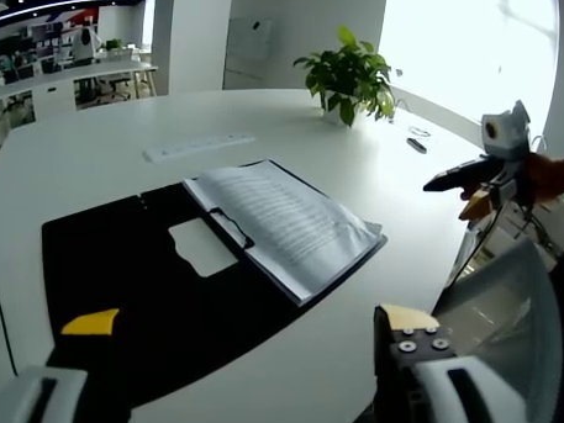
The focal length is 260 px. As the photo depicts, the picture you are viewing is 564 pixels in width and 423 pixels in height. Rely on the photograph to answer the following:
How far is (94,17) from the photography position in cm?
396.7

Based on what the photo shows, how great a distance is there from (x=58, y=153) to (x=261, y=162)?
53.1cm

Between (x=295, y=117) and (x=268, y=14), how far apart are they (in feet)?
9.031

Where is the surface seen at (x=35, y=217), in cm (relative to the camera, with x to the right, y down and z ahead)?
(-41.7, 2.0, 29.5)

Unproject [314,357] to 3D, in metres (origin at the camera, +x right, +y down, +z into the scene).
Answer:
(0.038, 0.156, 0.247)

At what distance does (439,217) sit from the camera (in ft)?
1.732

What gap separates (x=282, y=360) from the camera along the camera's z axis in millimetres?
238

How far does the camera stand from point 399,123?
4.178 ft

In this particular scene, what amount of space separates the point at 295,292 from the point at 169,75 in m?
2.890

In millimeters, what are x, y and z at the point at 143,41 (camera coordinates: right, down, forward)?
(-3366, -4288, 4825)

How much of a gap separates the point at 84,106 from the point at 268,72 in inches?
115.66

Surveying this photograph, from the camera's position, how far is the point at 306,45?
2.536 m

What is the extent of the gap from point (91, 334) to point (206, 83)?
128.58 inches

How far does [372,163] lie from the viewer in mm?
702

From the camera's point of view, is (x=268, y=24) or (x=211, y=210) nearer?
(x=211, y=210)

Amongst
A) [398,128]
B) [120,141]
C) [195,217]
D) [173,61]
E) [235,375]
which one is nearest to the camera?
[235,375]

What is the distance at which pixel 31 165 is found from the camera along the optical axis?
0.403 metres

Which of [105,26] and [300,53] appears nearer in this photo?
[300,53]

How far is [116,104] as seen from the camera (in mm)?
827

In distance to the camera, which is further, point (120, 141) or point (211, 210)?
point (120, 141)

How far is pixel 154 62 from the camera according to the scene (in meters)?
2.449

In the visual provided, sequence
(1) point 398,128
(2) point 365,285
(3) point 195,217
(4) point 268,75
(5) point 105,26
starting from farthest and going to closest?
(5) point 105,26 → (4) point 268,75 → (1) point 398,128 → (3) point 195,217 → (2) point 365,285

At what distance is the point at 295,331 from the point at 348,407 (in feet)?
0.358
